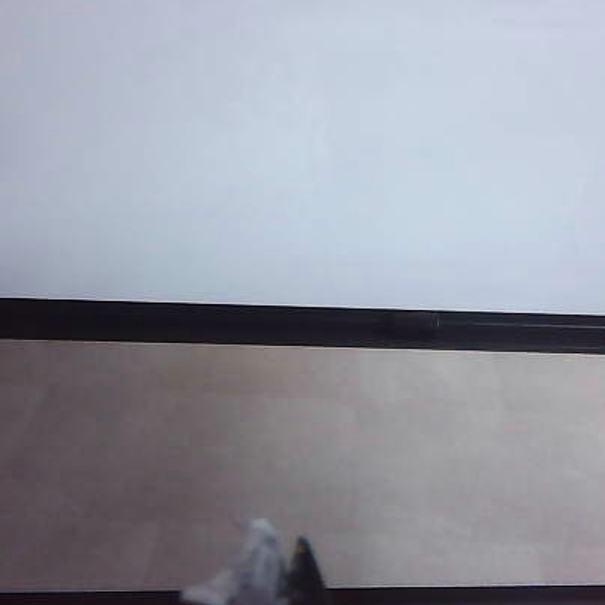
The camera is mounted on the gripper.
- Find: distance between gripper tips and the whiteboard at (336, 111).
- ~32.8 cm
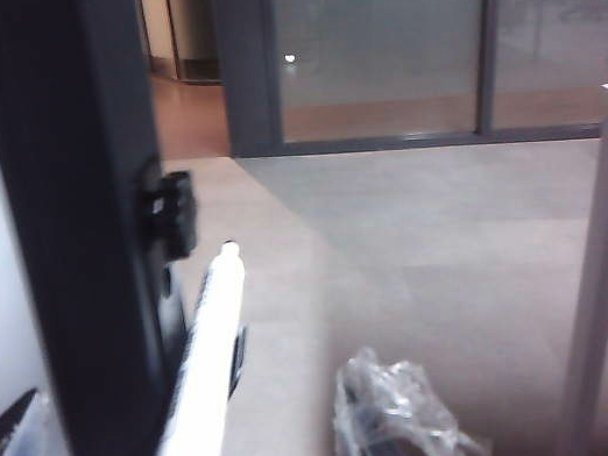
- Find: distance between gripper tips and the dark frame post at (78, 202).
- ~5.2 cm
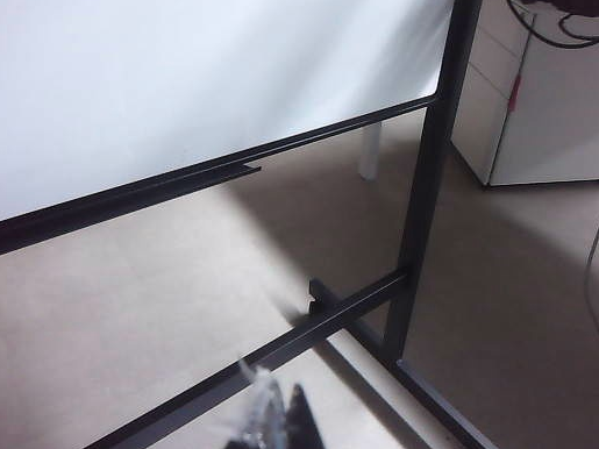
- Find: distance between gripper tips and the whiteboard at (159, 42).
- ~41.6 cm
